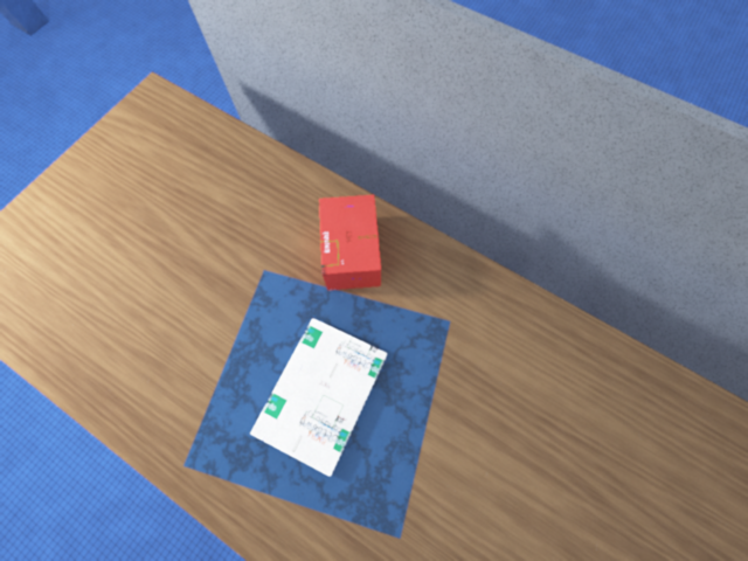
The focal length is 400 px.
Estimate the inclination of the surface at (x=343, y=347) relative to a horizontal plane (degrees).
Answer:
Approximately 0°
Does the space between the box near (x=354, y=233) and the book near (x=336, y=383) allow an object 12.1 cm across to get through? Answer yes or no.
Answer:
No
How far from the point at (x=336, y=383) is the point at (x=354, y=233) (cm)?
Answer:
Approximately 23.8 cm
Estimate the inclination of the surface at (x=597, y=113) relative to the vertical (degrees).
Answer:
Approximately 0°
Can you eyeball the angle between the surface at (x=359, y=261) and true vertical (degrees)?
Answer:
Approximately 90°
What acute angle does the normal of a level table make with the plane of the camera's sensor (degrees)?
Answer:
Approximately 70°
